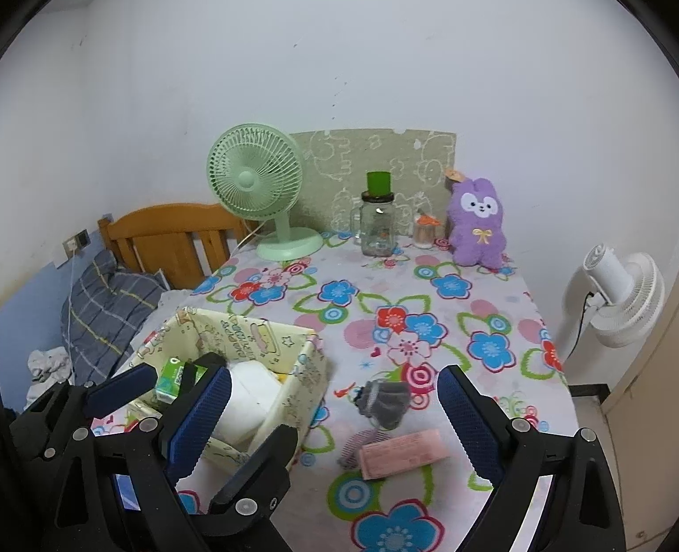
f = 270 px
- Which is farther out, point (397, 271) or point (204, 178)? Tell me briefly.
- I'd go with point (204, 178).
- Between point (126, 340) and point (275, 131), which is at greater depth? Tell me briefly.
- It would be point (126, 340).
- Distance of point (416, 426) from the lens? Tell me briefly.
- It's roughly 27cm from the lens.
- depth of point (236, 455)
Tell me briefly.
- Maybe 16cm.
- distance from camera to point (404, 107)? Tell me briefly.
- Approximately 55cm.
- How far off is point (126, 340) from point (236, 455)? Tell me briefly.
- My estimate is 87cm.
